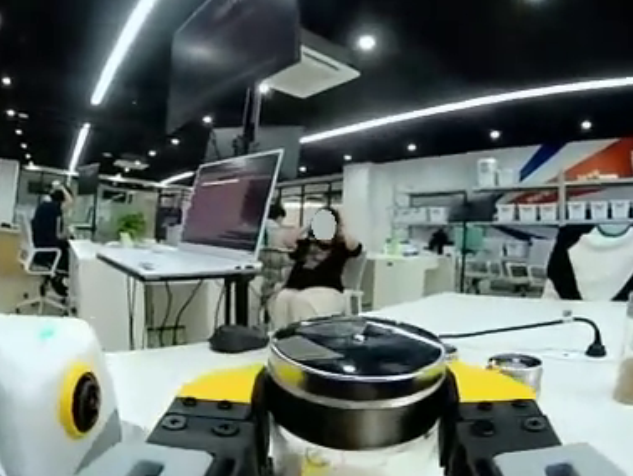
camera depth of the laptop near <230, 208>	77.4 centimeters.
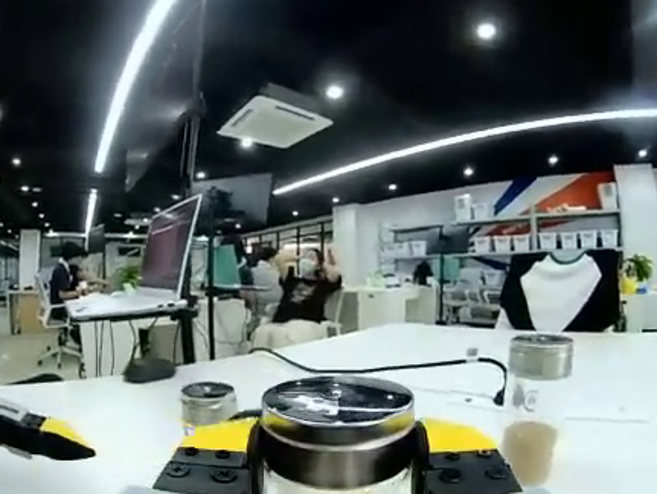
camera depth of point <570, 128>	325.6 centimeters.
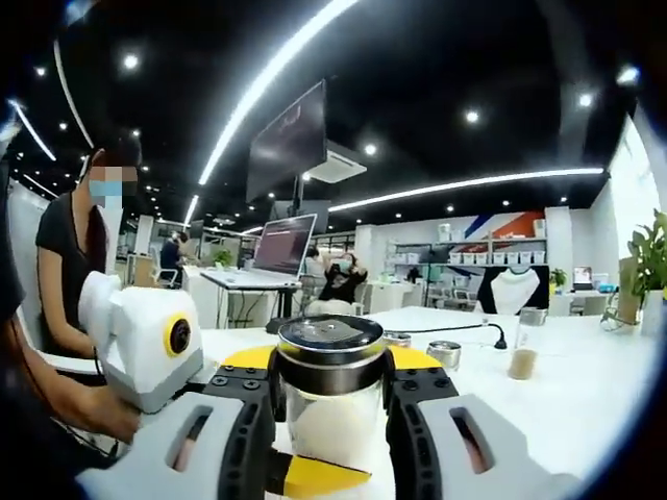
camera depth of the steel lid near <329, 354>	8.3 centimeters.
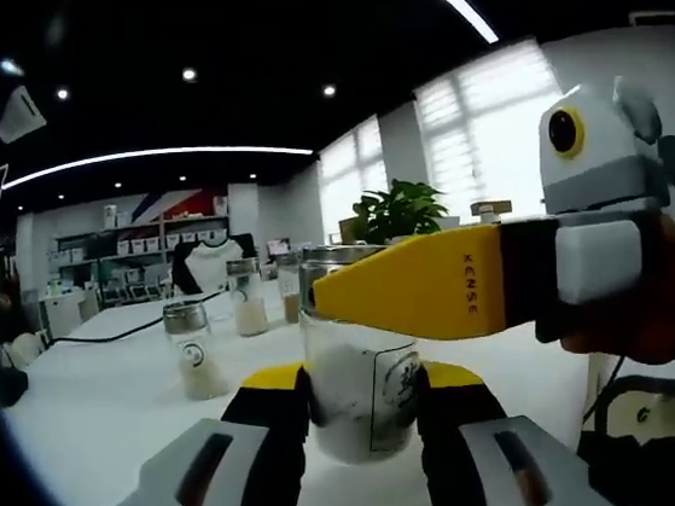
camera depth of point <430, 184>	260.1 centimeters.
